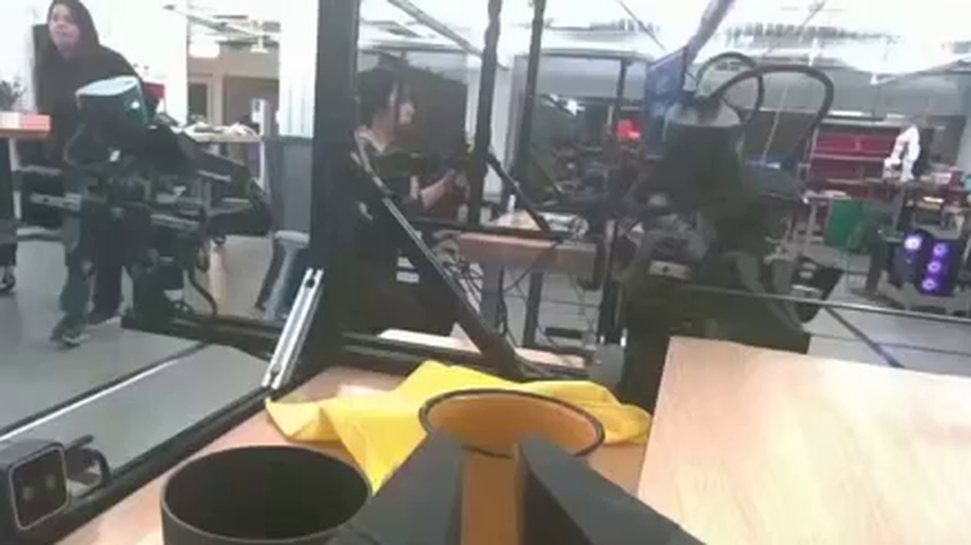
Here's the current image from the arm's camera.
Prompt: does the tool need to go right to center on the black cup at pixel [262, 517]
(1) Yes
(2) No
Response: 2

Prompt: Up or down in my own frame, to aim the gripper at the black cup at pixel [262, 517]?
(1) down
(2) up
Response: 1

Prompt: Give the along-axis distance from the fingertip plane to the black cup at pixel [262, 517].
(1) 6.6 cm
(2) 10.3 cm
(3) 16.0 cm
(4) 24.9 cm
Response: 3

